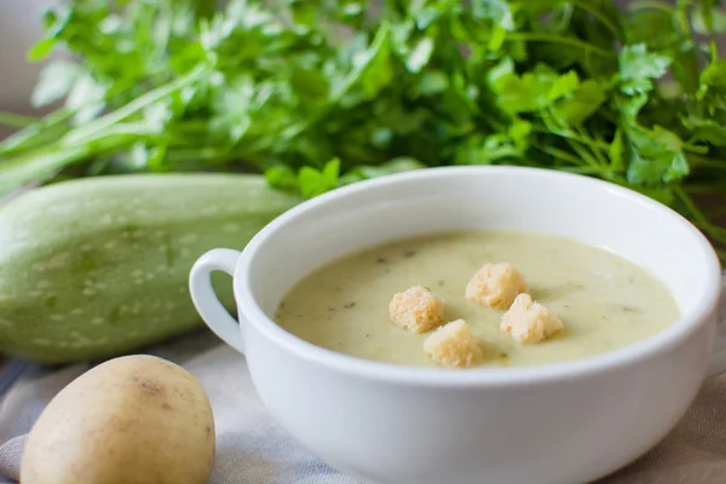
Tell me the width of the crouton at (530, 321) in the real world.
1.6 cm.
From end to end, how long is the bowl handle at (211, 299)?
3.0 cm.
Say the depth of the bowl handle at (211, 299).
38.3 cm.
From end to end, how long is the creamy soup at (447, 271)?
11.2 cm.
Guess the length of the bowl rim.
11.4 cm.
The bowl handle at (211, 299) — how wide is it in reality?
1.4 cm.
